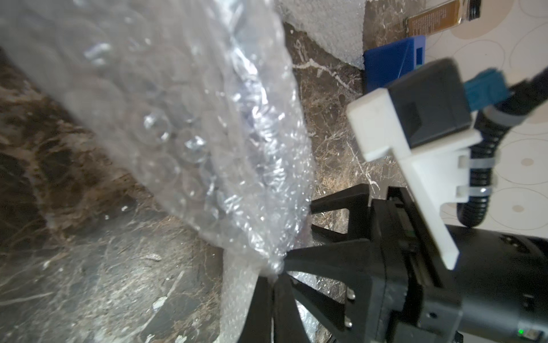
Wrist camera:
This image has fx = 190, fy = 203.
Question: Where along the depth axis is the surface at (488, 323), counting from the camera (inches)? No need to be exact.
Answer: Its depth is about 4 inches.

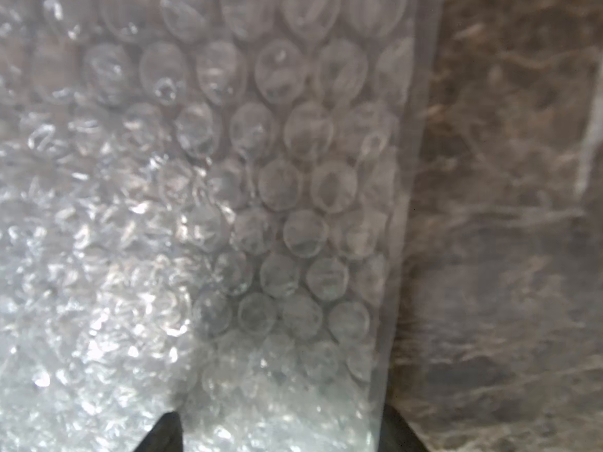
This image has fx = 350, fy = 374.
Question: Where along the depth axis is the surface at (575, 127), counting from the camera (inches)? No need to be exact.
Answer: Its depth is about 3 inches.

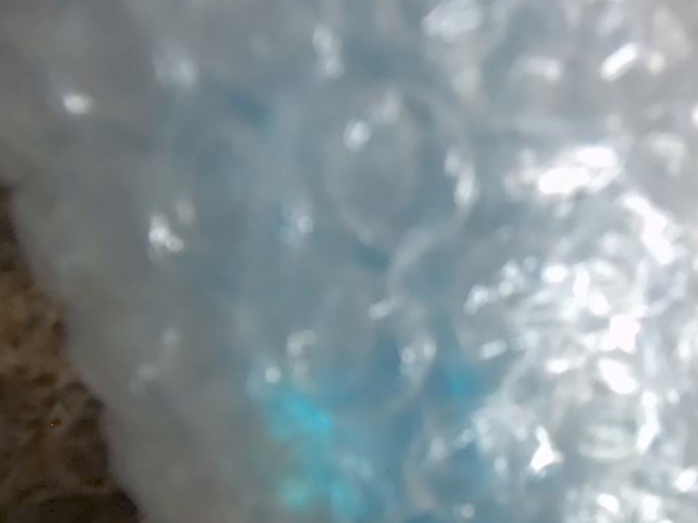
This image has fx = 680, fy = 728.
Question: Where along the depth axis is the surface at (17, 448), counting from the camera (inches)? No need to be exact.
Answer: Its depth is about 4 inches.

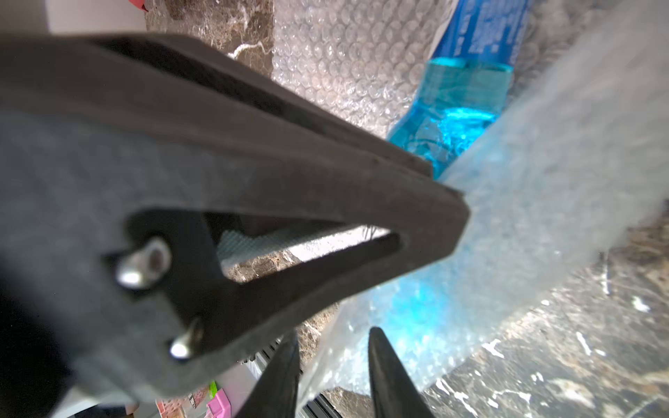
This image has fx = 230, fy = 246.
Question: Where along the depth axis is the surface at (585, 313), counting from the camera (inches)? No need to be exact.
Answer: Its depth is about 4 inches.

